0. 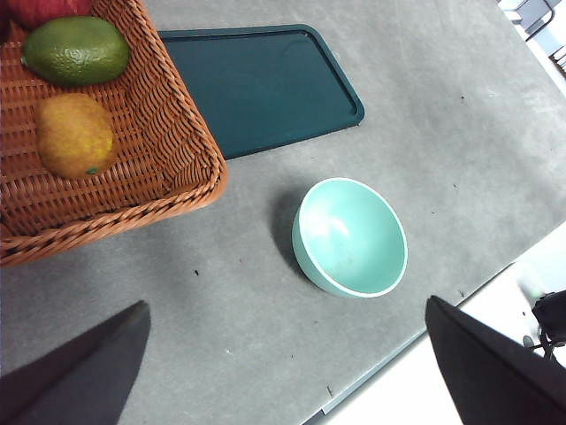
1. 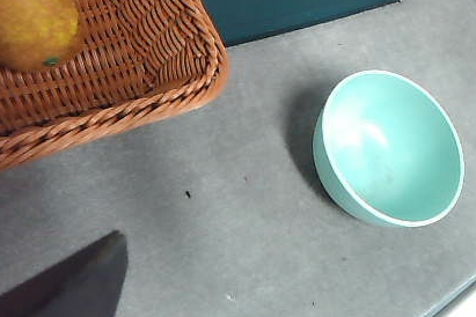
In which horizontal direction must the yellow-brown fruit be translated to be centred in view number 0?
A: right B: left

A

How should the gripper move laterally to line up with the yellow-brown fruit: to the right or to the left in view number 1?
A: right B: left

B

